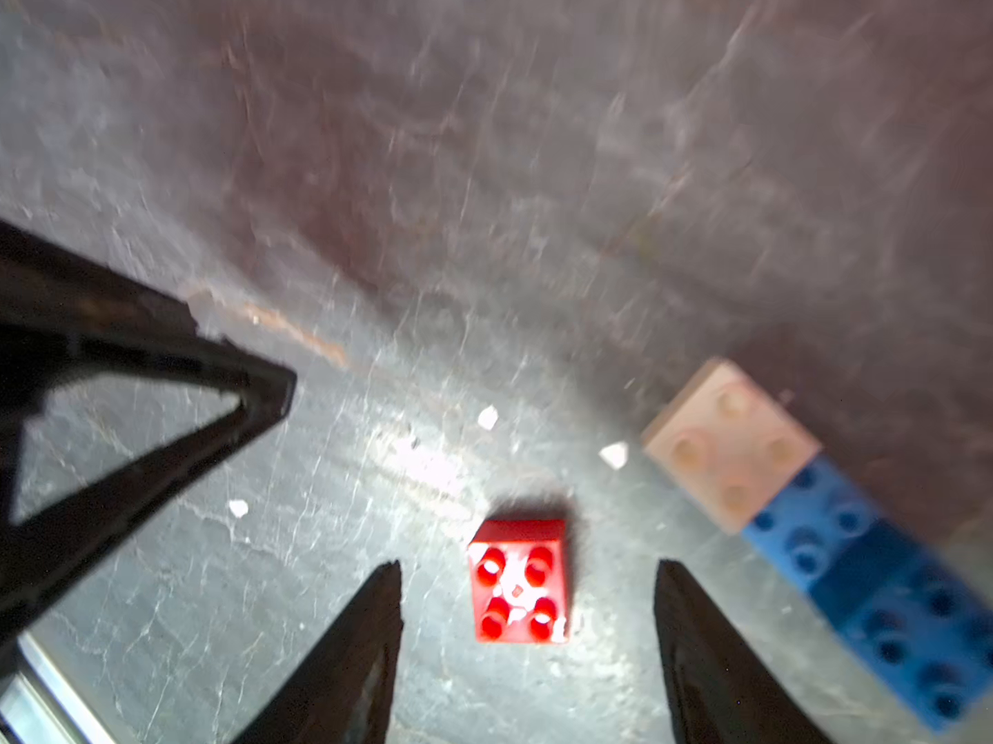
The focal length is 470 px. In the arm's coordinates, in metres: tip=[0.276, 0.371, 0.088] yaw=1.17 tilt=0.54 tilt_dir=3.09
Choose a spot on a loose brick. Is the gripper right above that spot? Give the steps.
Loose brick: at (519, 579)
Going straight down, the gripper lands at: (566, 486)
Offset right in the picture ≈ -0.013 m
Offset up in the picture ≈ -0.025 m
Picture right, in the arm's axes = (cos(yaw), sin(yaw)) = (cos(1.17), sin(1.17)) = (0.390, 0.921)
Picture up, in the arm's axes = (-sin(yaw), cos(yaw)) = (-0.921, 0.390)
Move = offset right × picture right + offset up × picture up = -0.013 × (0.390, 0.921) + (-0.025) × (-0.921, 0.390) = (0.018, -0.022) m
New position = tip + move = (0.276, 0.371) + (0.018, -0.022) = (0.294, 0.349) m
Distance to move = √(0.018² + (-0.022)²) = 0.028 m
Lined up (within 0.02 m)? 0.028 ≥ 0.02, so no
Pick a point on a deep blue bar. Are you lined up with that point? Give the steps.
Deep blue bar: at (885, 583)
Going straight down, the gripper lands at: (566, 486)
Offset right in the picture ≈ 0.086 m
Offset up in the picture ≈ -0.009 m
Picture right, in the arm's axes = (cos(yaw), sin(yaw)) = (cos(1.17), sin(1.17)) = (0.390, 0.921)
Picture up, in the arm's axes = (-sin(yaw), cos(yaw)) = (-0.921, 0.390)
Move = offset right × picture right + offset up × picture up = 0.086 × (0.390, 0.921) + (-0.009) × (-0.921, 0.390) = (0.042, 0.076) m
New position = tip + move = (0.276, 0.371) + (0.042, 0.076) = (0.318, 0.447) m
Distance to move = √(0.042² + 0.076²) = 0.087 m
Lined up (within 0.02 m)? 0.087 ≥ 0.02, so no
